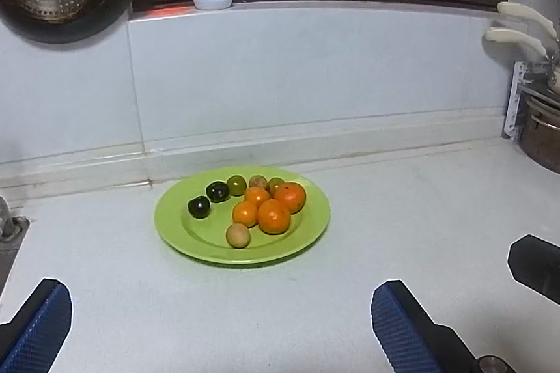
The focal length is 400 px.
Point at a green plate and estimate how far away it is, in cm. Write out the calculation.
Position in the image: (198, 238)
Endpoints: (154, 215), (329, 215)
Span in the image = 329 − 154 = 175 px
Physical span ≈ 21.7 cm
Distance = focal length × physical span / span in the image = 400 × 21.7 / 175 = 49.6 cm
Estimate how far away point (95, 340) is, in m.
0.34
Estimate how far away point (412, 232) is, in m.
0.45
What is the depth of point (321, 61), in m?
0.58
